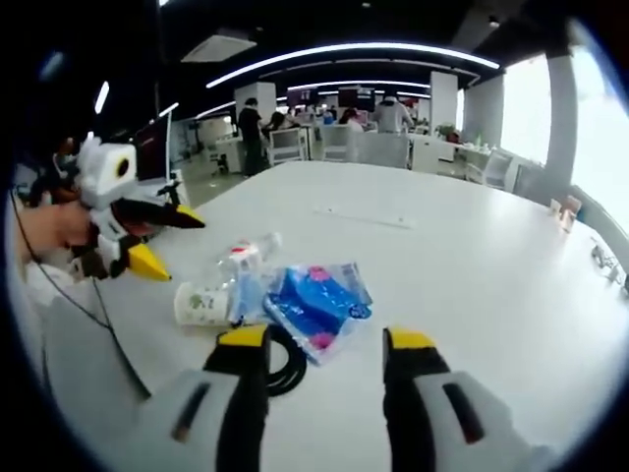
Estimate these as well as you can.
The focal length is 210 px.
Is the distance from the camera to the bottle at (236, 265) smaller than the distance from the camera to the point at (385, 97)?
yes
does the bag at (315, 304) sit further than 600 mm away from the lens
no
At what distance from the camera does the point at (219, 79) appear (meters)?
Maybe 3.508 m.
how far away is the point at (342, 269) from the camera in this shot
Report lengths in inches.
Around 13.9 in.
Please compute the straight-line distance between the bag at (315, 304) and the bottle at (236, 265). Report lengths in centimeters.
~16.9 cm
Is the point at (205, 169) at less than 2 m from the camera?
no
